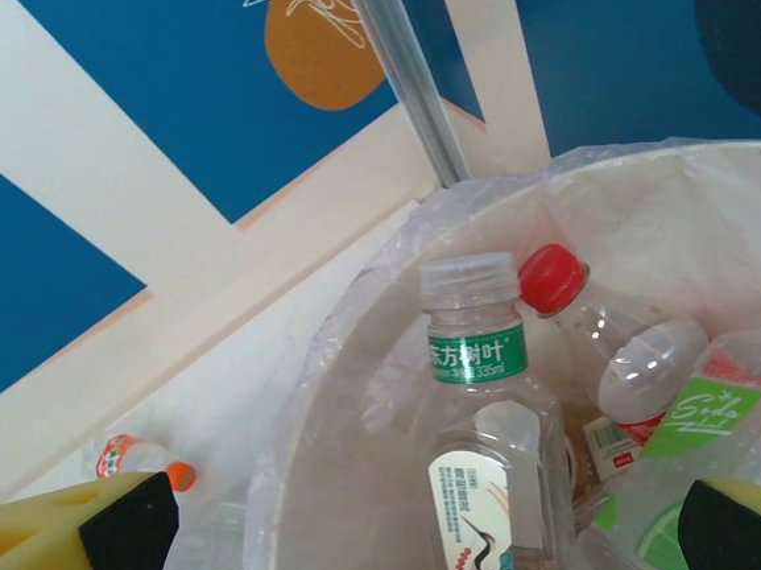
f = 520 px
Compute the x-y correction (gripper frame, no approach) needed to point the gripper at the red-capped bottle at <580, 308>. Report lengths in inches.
right: 2.7in and down: 1.2in
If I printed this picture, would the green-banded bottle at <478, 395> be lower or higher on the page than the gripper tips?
higher
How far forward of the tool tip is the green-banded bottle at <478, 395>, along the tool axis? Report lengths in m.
0.097m
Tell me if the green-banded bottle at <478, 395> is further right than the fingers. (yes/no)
yes
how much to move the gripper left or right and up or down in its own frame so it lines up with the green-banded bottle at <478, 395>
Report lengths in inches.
right: 0.8in and down: 1.8in
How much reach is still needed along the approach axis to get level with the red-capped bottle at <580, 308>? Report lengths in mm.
140mm
